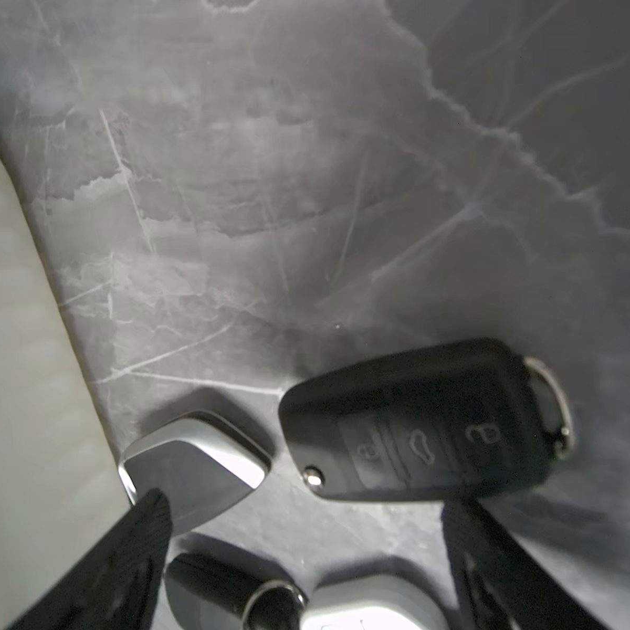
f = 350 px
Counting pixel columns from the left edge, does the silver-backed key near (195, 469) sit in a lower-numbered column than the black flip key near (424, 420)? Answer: yes
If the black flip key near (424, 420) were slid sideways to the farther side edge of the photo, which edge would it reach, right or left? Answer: left
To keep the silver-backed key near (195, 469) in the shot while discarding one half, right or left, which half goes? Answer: right
